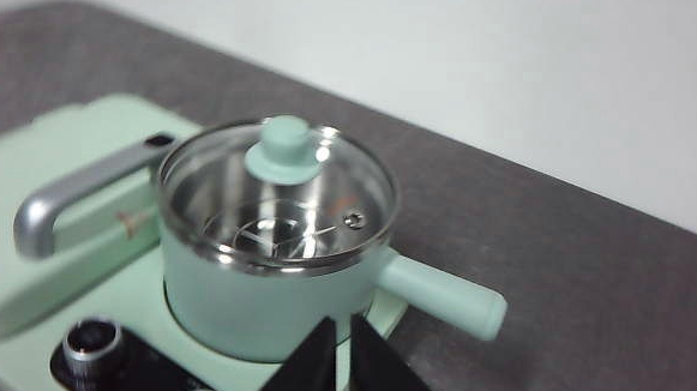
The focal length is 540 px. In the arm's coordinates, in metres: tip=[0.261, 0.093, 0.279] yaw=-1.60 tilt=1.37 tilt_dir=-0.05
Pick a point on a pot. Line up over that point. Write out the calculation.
Pot: at (265, 278)
Spot straight below the gripper: below the picture
Error right in the picture ≈ -0.029 m
Error up in the picture ≈ 0.147 m
Picture right, in the arm's axes = (cos(yaw), sin(yaw)) = (cos(-1.60), sin(-1.60)) = (-0.029, -1.000)
Picture up, in the arm's axes = (-sin(yaw), cos(yaw)) = (1.000, -0.029)
Move = error right · picture right + error up · picture up = -0.029 · (-0.029, -1.000) + 0.147 · (1.000, -0.029) = (0.148, 0.025) m
Target = tip + move = (0.261, 0.093) + (0.148, 0.025) = (0.409, 0.118) m
Distance to move = √(0.148² + 0.025²) = 0.150 m
Lined up before the move (within 0.02 m)? 0.150 ≥ 0.02, so no
